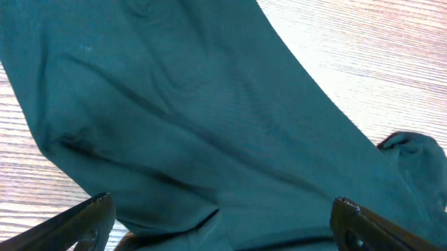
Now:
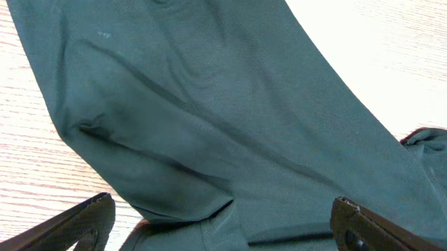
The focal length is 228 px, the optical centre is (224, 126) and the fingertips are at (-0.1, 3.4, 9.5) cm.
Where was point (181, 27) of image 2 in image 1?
[164, 40]
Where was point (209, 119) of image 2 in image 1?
[193, 130]
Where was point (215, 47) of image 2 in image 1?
[197, 59]
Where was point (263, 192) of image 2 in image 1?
[248, 201]
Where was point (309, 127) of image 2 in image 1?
[291, 135]
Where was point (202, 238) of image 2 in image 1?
[189, 248]
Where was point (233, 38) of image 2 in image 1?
[215, 50]
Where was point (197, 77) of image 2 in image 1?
[180, 89]
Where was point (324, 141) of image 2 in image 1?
[306, 148]
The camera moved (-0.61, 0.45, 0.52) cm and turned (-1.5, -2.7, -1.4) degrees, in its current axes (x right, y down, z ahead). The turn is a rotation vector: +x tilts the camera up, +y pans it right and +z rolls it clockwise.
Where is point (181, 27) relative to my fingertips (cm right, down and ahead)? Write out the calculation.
Match in image 1: (164, 40)
Lens distortion: small
Corrected for the turn = (164, 40) rotated by (1.5, 2.7, 1.4) degrees = (177, 33)
Shift in y = 33 - 27 = 6 px, too small to triangulate
Estimated depth: about 25.1 cm
Right of the camera = (x - centre x) * depth / focal length = (181 - 224) * 25.1 / 228 = -4.7 cm
Down from the camera = (y - centre y) * depth / focal length = (27 - 126) * 25.1 / 228 = -10.9 cm
From the fingertips = (right, down, depth) - fingertips = (-4.7, -10.9, 25.1) - (-0.1, 3.4, 9.5) = (-4.6, -14.3, 15.6) cm
Between the fingers? no
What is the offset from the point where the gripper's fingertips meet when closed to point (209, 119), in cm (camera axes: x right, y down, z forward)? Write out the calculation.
Match in image 1: (193, 130)
Lens distortion: small
Corrected for the turn = (193, 130) rotated by (1.5, 2.7, 1.4) degrees = (204, 123)
Shift in x = 204 - 209 = -5 px, too small to triangulate
Estimated depth: about 25.8 cm
Right of the camera = (x - centre x) * depth / focal length = (209 - 224) * 25.8 / 228 = -1.7 cm
Down from the camera = (y - centre y) * depth / focal length = (119 - 126) * 25.8 / 228 = -0.8 cm
From the fingertips = (right, down, depth) - fingertips = (-1.7, -0.8, 25.8) - (-0.1, 3.4, 9.5) = (-1.6, -4.2, 16.3) cm
Between the fingers? no
